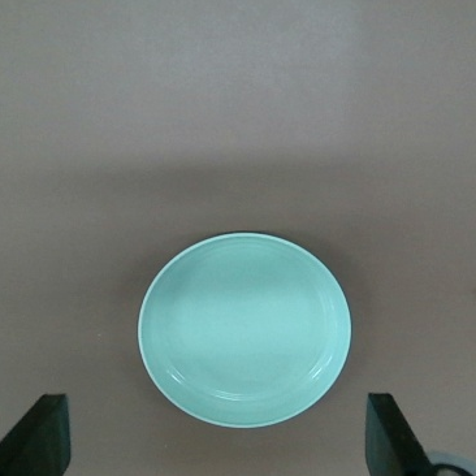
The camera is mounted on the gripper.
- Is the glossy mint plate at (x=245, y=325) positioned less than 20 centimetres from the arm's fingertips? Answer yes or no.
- no
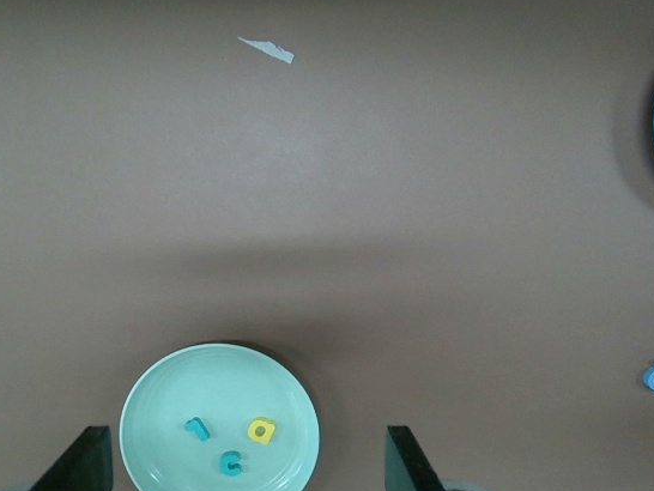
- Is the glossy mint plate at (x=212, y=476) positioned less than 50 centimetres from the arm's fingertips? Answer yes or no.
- yes
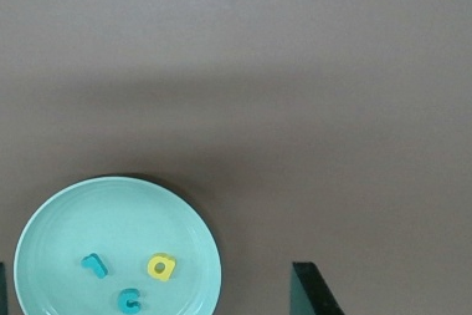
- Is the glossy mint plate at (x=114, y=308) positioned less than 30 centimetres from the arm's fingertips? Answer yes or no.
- no
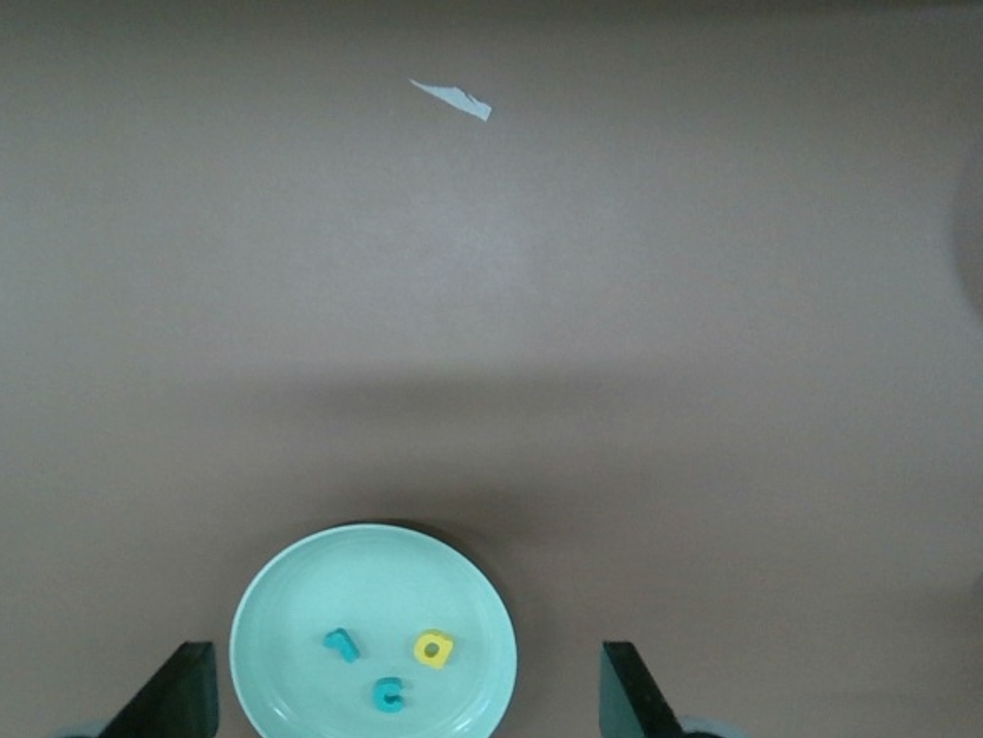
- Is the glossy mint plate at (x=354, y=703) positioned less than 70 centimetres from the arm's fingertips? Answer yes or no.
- yes
